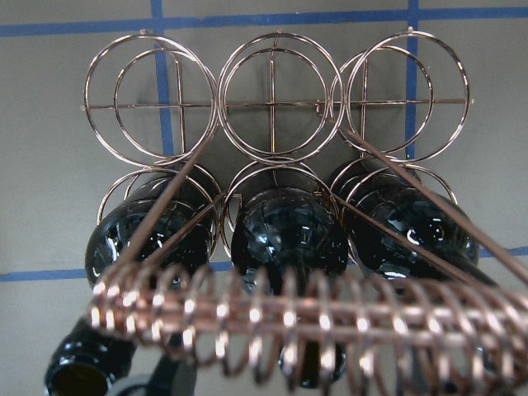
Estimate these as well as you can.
Input: Determine if the end effector, advanced 9 inches along its pointing direction, would still be short of the bottle at pixel (384, 197).
Output: Nope
Input: Horizontal and vertical move so the jaws point at the bottle at pixel (384, 197)?
Output: About 2.5 inches to the right and 1.9 inches up.
